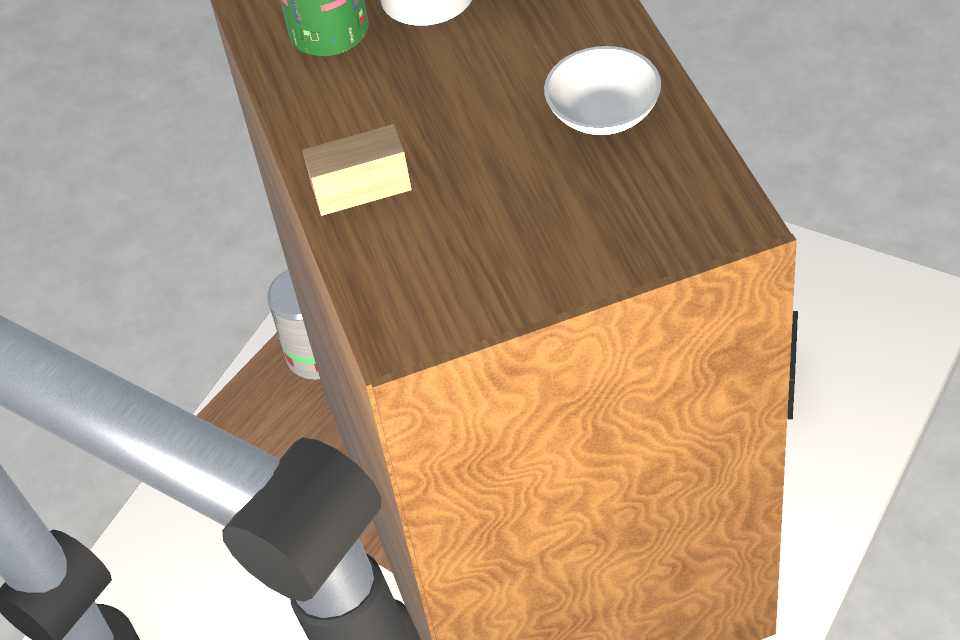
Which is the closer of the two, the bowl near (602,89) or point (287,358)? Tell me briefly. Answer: The bowl near (602,89), I think.
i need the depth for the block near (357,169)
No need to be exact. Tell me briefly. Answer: 125 cm.
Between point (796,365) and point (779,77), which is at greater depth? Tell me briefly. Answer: point (779,77)
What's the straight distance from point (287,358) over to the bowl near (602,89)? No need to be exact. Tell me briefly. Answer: Somewhere around 67 cm.
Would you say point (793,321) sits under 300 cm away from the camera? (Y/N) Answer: Y.
